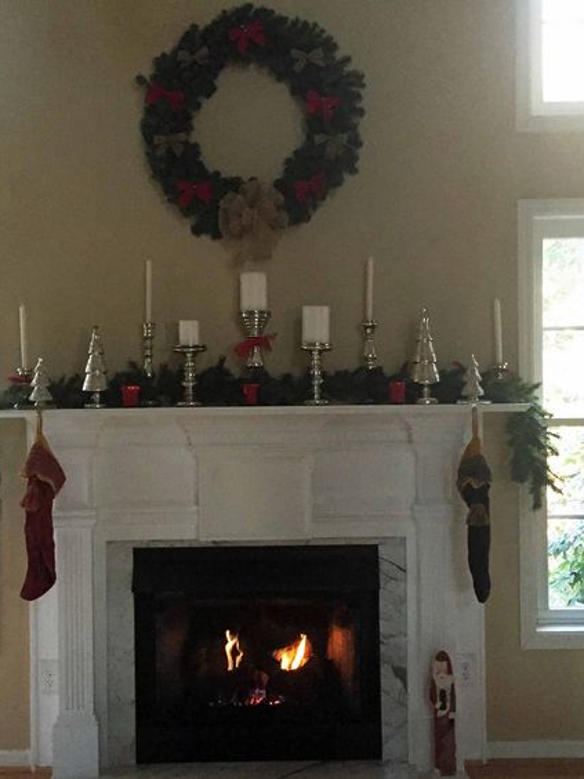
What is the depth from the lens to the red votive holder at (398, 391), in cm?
349.6
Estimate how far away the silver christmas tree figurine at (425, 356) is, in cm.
346.5
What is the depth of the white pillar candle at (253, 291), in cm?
353.1
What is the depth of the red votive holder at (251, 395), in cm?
346.7
